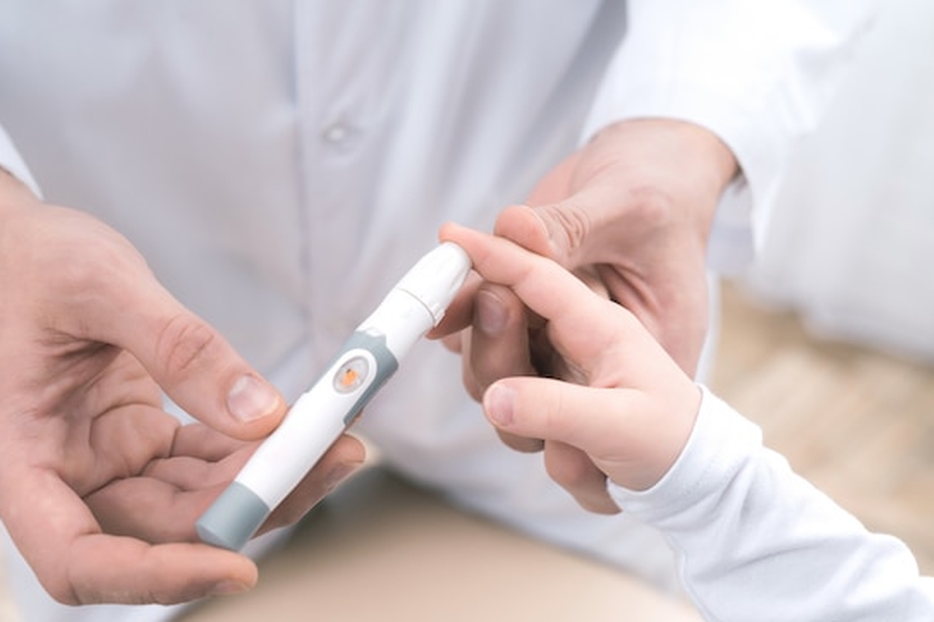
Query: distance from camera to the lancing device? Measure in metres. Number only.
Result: 0.426
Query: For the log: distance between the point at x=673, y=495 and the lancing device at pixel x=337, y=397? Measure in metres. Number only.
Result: 0.094
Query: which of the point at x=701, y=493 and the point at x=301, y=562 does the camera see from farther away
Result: point at x=301, y=562
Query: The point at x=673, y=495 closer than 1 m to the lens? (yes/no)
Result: Yes
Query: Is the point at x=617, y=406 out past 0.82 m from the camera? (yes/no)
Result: No
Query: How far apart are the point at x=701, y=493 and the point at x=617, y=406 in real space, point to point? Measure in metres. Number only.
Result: 0.035
